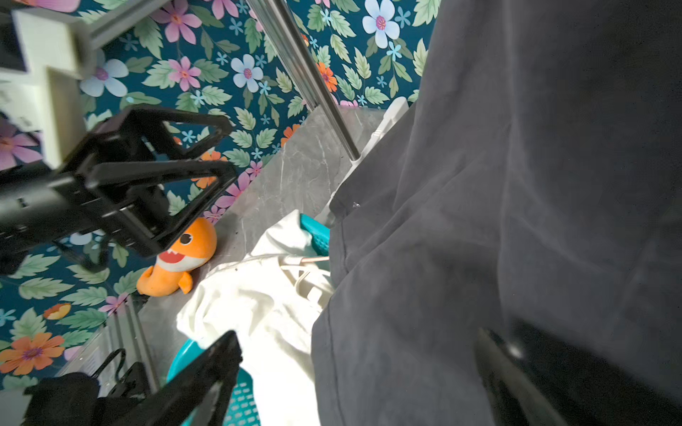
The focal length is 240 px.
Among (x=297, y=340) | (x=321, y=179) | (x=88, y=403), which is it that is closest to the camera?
(x=297, y=340)

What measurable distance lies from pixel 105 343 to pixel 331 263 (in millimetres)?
663

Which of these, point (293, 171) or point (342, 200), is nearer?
point (342, 200)

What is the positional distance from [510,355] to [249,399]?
37.4cm

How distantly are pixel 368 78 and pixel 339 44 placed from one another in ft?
0.339

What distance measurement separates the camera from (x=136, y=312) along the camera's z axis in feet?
1.894

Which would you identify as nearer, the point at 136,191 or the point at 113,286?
the point at 136,191

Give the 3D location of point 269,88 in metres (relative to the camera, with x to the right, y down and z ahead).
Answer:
(-0.250, -0.338, 0.723)

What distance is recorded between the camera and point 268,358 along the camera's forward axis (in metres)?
0.242

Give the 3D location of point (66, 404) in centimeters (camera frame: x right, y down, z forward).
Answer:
(-38.1, 24.4, 32.0)

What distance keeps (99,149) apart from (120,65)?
1.637 ft

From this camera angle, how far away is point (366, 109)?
67.1 centimetres

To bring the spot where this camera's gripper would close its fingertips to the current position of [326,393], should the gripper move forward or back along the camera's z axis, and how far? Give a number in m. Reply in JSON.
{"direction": "forward", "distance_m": 0.093}

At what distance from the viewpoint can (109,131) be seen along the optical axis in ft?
0.600

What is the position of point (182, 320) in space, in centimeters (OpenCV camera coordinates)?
(-22.6, 13.9, 31.7)

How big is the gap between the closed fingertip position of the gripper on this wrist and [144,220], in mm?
164

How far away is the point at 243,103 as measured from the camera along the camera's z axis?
2.253 ft

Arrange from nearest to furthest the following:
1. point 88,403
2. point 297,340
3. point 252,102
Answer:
point 297,340 < point 88,403 < point 252,102

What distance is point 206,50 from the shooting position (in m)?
0.591

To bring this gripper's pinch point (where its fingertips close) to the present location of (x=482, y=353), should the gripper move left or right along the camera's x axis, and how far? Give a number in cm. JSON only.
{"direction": "right", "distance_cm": 4.7}

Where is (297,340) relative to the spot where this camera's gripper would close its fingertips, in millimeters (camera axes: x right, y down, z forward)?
(-56, 74, 145)

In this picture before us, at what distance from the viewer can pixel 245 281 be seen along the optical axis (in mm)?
315

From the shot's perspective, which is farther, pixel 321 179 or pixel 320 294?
pixel 321 179

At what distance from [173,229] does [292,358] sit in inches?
5.90

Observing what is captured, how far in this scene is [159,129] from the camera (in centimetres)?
22.9

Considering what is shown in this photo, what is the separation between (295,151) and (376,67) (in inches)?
11.88

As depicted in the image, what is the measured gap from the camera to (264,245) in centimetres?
35.2
